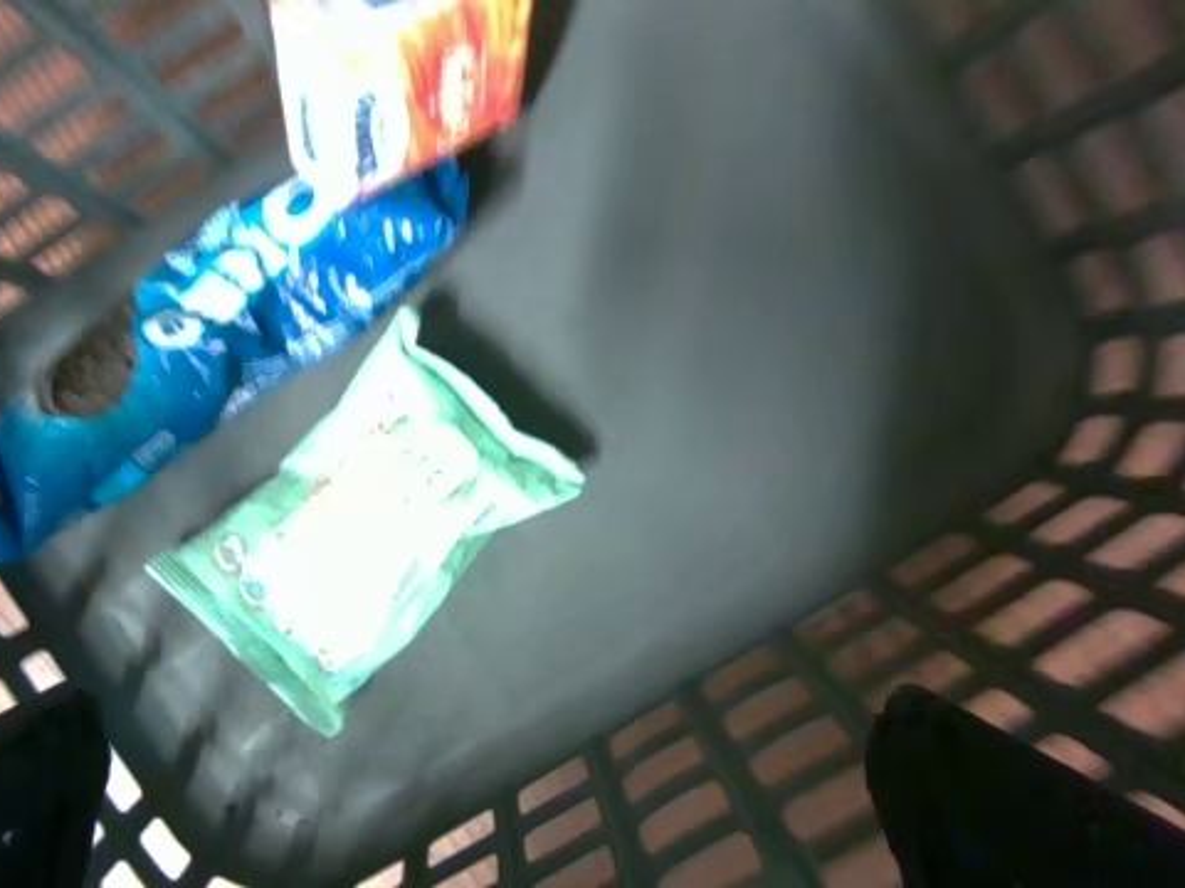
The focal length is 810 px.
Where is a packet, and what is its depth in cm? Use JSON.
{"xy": [319, 571], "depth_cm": 25.3}
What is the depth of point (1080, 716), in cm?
17.9
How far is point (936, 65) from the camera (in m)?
0.258
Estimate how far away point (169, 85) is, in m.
0.209
